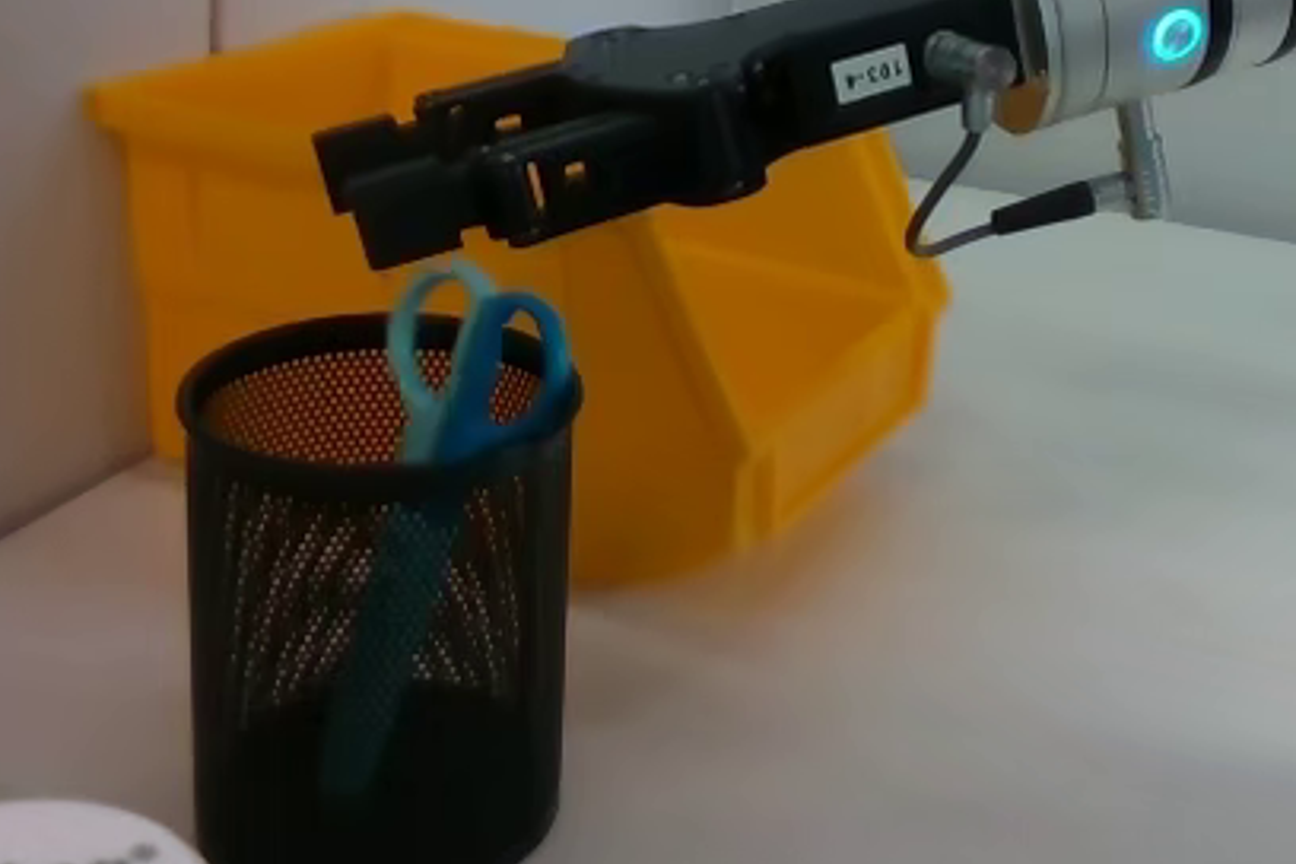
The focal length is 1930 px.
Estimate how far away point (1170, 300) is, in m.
0.812
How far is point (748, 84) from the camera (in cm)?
39.1
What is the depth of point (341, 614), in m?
0.390
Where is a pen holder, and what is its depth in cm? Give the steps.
Position in the image: (385, 665)
Edge pixels: (189, 597), (567, 583)
Size in the image = sqrt((567 - 189)^2 + (597 - 583)^2) = 378 px
Real size ≈ 7.6 cm
Depth = focal length * real size / size in the image = 1930 * 7.6 / 378 = 38.8 cm
